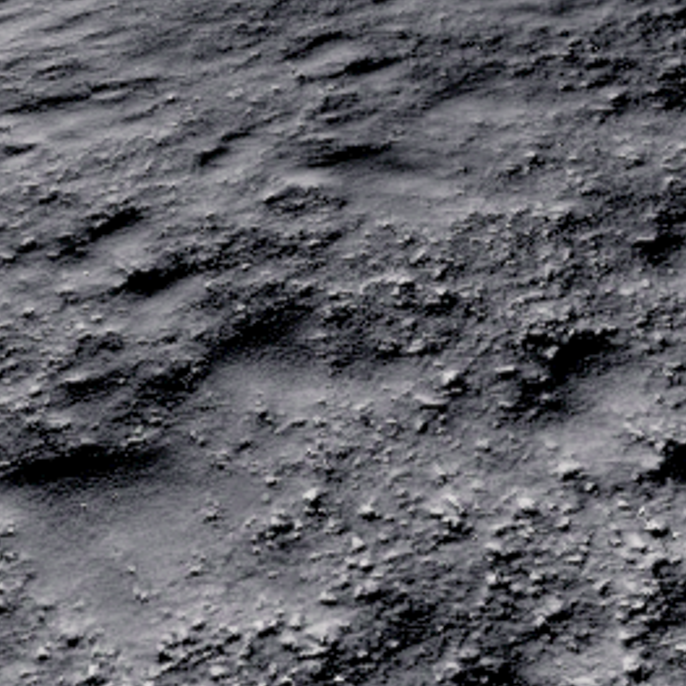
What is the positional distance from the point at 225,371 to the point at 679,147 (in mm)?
4537

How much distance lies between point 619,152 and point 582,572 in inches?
167

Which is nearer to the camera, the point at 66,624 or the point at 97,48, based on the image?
the point at 66,624

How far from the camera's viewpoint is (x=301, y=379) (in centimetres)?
602

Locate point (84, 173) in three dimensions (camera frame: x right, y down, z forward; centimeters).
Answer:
(-271, -178, 827)

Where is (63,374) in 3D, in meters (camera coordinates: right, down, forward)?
(-2.15, 0.23, 6.17)

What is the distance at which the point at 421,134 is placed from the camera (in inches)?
326

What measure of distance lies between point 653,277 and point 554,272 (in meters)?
0.66

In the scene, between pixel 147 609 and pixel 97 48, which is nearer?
pixel 147 609

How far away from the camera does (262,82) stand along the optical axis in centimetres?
942

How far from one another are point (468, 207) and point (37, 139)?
193 inches

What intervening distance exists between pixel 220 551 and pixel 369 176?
402cm

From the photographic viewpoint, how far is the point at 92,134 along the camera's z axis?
889 centimetres

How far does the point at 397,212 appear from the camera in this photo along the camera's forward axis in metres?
7.35

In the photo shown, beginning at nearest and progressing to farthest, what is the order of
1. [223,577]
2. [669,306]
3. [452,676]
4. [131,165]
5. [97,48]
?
[452,676] → [223,577] → [669,306] → [131,165] → [97,48]

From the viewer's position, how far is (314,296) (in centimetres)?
664

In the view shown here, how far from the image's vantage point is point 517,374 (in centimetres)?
597

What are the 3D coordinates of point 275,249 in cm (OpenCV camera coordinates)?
(-61, -82, 710)

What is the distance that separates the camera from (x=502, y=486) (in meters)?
5.35

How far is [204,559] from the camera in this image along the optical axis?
5040mm

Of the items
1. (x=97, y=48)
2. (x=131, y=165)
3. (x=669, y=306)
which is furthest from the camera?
(x=97, y=48)

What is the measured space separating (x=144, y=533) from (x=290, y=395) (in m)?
1.40
